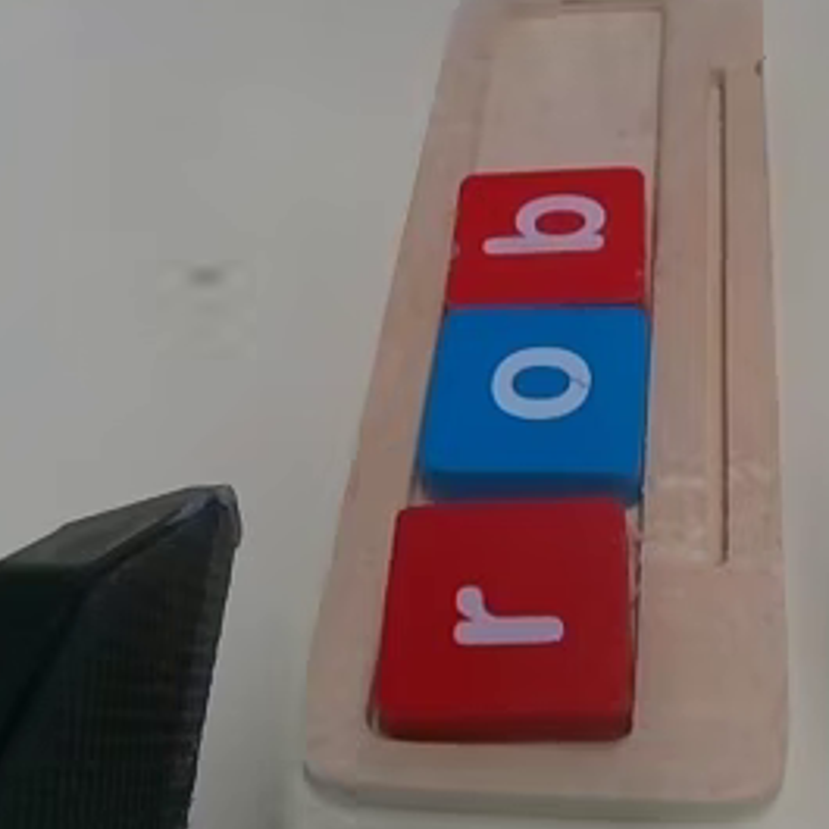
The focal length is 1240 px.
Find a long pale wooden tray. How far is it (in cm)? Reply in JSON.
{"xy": [567, 73], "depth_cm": 22.1}
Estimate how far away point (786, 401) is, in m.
0.183
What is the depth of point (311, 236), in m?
0.211
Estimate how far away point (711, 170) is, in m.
0.201
